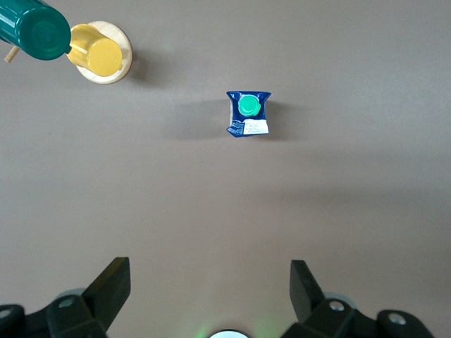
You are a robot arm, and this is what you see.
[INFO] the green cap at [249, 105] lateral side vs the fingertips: Right.
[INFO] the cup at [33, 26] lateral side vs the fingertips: Left.
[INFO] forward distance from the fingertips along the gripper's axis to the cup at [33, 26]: 19.7 cm.
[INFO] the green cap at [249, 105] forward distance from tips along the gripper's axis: 26.9 cm.
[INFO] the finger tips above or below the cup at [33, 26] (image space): Below.
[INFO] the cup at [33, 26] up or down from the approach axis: Up.
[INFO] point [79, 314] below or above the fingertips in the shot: Below.
